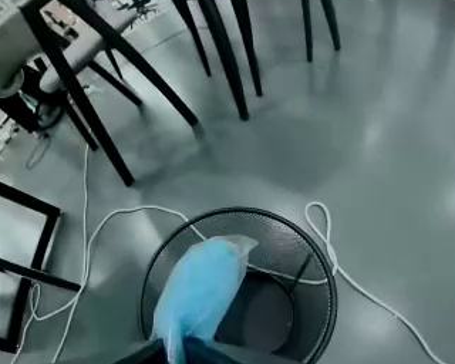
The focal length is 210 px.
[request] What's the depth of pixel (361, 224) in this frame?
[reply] 0.50 meters or so.
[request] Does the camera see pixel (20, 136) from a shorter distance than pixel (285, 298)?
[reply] No
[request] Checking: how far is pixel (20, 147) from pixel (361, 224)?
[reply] It comes to 2.74 meters.
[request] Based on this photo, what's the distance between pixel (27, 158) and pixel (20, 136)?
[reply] I'd say 0.97 meters.
